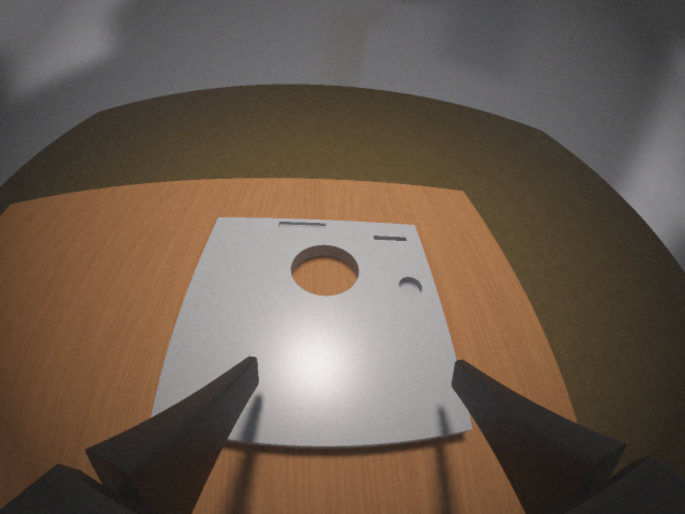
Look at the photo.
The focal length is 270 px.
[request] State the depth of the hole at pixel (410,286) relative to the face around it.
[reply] 6mm
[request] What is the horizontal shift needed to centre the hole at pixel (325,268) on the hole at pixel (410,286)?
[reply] 70mm
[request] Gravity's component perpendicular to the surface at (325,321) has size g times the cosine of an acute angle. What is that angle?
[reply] 0°
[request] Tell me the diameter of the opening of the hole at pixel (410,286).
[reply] 20mm
